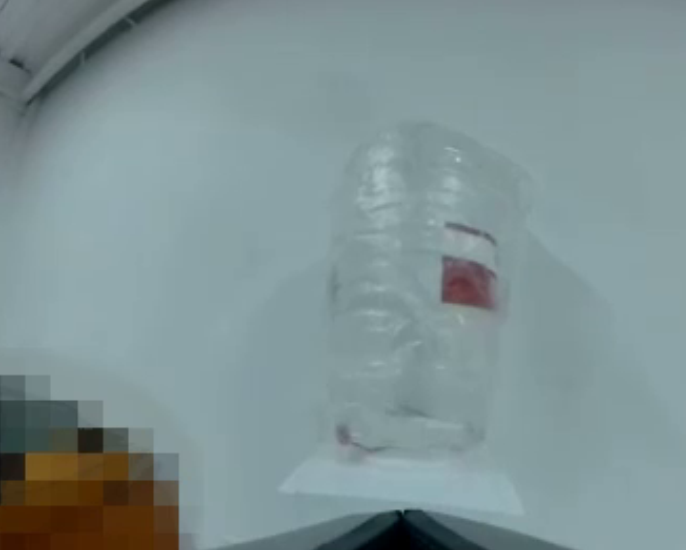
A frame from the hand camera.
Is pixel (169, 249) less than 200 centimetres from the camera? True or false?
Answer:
True
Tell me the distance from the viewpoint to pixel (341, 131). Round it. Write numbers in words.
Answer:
Eighty-seven centimetres
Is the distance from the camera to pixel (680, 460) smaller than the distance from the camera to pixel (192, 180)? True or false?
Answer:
True
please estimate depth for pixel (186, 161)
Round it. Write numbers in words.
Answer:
One hundred nine centimetres
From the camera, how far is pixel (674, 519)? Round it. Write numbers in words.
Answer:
Thirty-four centimetres
